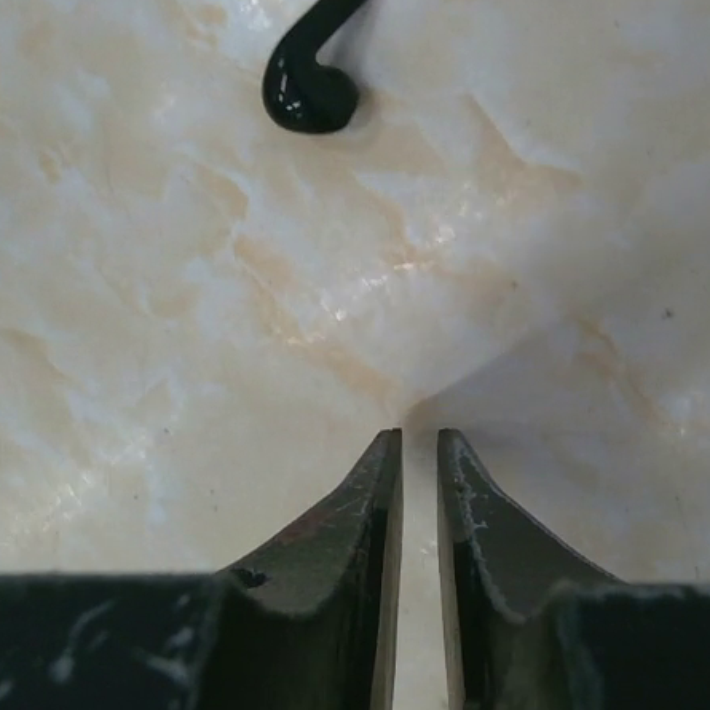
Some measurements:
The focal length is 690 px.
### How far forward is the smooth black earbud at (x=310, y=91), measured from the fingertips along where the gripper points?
About 4.6 cm

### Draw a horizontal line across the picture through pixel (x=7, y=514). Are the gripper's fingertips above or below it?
Above

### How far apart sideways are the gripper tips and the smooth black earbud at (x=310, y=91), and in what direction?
Left: 2.1 cm

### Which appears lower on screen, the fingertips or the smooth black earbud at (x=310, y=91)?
The fingertips

